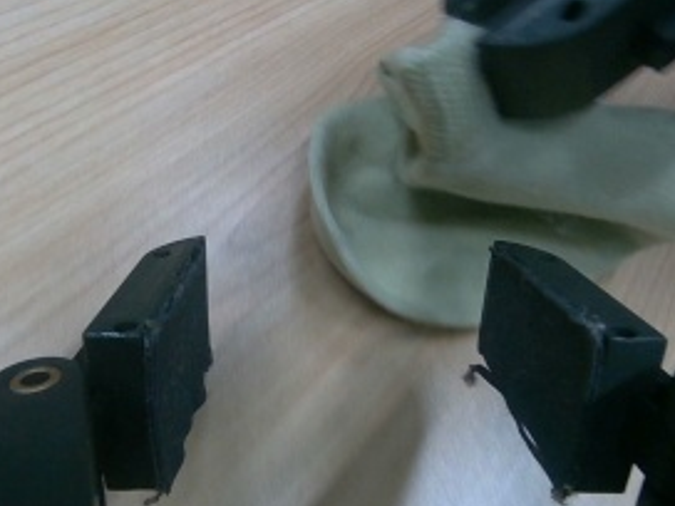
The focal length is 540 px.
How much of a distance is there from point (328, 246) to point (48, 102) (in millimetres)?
83

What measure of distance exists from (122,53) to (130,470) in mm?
126

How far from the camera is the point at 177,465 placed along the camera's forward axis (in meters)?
0.074

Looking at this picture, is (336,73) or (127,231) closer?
(127,231)

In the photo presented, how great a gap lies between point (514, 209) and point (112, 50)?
11.9cm

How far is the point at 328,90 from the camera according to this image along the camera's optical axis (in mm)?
166

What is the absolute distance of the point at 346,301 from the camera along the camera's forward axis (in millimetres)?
126

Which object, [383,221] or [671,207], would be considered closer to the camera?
[671,207]

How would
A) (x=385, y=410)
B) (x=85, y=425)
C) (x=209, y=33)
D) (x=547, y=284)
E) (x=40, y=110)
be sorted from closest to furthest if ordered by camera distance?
1. (x=85, y=425)
2. (x=547, y=284)
3. (x=385, y=410)
4. (x=40, y=110)
5. (x=209, y=33)

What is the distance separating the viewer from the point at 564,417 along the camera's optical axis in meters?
0.075

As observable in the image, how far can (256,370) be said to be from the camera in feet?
0.363

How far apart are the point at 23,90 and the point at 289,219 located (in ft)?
0.256

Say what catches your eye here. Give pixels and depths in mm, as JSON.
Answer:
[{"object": "green sock", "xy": [529, 199], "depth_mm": 102}]

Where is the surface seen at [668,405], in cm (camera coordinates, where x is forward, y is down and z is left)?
(6.6, 1.8, -3.9)

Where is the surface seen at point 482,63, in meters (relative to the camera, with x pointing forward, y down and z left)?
(0.080, -0.027, -0.021)

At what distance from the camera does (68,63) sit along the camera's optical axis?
145 millimetres

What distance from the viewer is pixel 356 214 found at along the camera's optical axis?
0.124 m

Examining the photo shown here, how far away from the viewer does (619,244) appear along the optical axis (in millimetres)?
117
